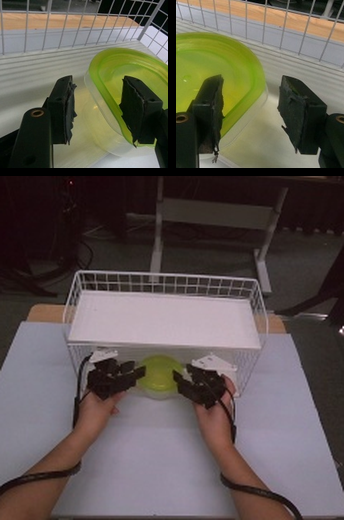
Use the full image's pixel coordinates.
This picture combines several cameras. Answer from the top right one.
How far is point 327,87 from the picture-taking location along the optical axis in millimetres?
196

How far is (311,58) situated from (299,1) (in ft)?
5.787

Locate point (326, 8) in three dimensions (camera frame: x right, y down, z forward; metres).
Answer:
(0.512, -0.589, 1.448)

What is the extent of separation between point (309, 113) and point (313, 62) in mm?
157

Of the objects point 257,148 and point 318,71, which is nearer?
point 257,148

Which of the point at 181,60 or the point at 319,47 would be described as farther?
the point at 319,47

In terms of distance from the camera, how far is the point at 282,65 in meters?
0.215

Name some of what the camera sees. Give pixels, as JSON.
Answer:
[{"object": "green lid", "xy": [179, 82]}]

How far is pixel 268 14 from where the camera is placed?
35.1 centimetres

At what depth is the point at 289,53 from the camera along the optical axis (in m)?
0.231

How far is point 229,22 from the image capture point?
0.289m

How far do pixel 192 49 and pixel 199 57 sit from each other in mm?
10

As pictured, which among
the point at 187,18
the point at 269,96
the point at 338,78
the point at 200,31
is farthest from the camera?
the point at 187,18

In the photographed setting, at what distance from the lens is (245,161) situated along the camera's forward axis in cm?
14.1

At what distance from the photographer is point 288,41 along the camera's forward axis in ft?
0.861

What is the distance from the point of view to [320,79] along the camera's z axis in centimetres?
20.3

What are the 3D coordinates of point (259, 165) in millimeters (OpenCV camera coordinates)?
(-1, 64, 140)

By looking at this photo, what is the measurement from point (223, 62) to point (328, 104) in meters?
0.113
